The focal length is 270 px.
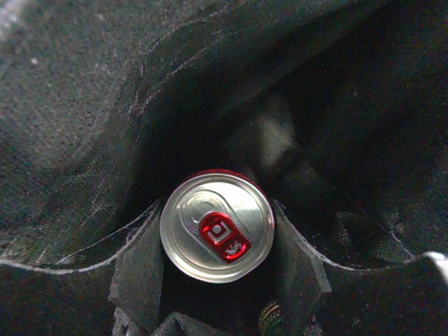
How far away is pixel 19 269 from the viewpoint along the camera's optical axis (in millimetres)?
40

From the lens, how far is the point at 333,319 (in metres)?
0.063

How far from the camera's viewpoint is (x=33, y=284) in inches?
1.72

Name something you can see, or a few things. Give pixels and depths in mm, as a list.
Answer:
- beverage can (217, 234): 120 mm

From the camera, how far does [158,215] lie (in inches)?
4.72

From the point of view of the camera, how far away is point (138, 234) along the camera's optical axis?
0.316 ft

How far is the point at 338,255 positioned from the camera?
0.246ft

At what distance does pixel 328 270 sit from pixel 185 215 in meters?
0.067

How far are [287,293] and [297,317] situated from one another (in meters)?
0.013

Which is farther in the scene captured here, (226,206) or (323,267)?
(226,206)

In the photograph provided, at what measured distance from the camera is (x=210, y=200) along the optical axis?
11.8cm

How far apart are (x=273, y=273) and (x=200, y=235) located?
1.50 inches

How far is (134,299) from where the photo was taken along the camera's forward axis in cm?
8.1

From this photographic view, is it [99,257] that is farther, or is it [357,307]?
[99,257]

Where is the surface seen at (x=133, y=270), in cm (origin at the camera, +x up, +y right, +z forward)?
(-3.0, -2.7, 8.1)

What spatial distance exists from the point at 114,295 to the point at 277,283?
2.87 inches

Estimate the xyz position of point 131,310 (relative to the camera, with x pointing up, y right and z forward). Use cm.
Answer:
(-4.1, -2.6, 7.9)
